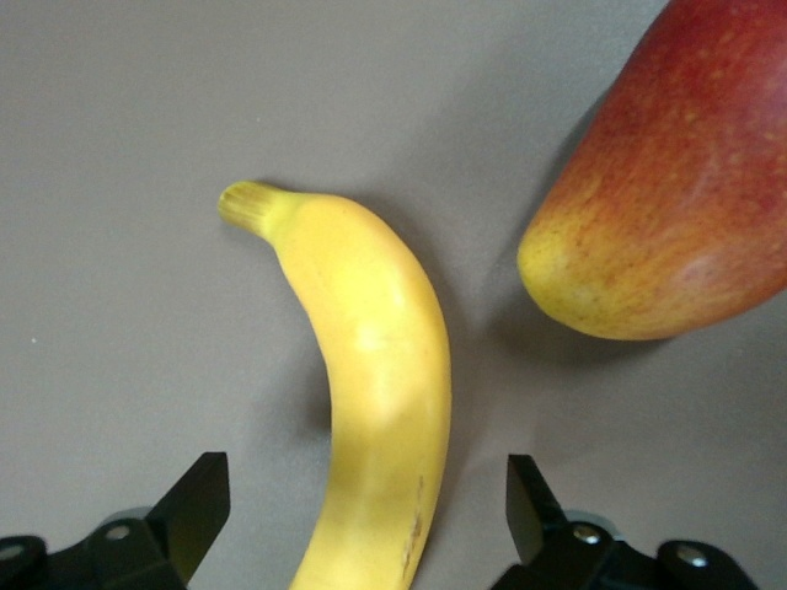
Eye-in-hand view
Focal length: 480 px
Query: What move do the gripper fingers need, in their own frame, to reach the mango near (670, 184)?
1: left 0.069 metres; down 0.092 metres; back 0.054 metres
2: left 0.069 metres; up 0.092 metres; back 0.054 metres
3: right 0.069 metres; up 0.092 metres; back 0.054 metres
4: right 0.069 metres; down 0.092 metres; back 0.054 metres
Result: 3: right 0.069 metres; up 0.092 metres; back 0.054 metres
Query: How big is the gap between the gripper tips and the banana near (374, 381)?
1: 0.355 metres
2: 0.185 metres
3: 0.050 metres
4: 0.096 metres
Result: 3: 0.050 metres
